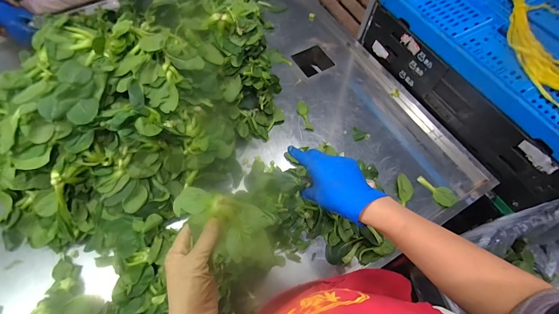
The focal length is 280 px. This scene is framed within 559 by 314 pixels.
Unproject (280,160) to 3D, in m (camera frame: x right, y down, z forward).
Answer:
(0.004, 0.008, 0.655)

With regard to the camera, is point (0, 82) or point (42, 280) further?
point (42, 280)

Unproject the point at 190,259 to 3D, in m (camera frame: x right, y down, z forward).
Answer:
(-0.112, 0.129, 0.347)

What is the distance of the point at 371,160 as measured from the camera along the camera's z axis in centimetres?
65.9

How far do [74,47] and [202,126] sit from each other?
0.249 meters

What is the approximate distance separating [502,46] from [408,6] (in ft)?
0.711

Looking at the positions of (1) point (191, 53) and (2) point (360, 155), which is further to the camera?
(2) point (360, 155)

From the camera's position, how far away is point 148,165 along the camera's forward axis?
0.512 meters

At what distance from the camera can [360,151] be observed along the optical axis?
26.48 inches

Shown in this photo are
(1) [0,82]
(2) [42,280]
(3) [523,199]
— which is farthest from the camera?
(3) [523,199]

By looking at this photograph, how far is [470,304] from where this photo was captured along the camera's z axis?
320 millimetres

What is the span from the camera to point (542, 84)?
53.5cm

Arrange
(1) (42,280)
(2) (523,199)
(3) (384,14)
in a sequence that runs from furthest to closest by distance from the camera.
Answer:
(3) (384,14), (2) (523,199), (1) (42,280)

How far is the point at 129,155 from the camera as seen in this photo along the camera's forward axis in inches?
19.44

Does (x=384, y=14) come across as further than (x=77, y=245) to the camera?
Yes

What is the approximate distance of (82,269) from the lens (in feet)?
1.802

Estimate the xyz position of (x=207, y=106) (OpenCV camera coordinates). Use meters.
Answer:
(-0.141, -0.099, 0.543)

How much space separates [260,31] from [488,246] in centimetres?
65.9

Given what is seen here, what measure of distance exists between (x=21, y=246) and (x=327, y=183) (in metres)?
0.621

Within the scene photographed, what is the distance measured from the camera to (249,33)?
0.571 meters

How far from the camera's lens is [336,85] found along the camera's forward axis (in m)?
0.755

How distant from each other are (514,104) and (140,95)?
68.6 centimetres

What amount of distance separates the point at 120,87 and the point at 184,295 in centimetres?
34.3
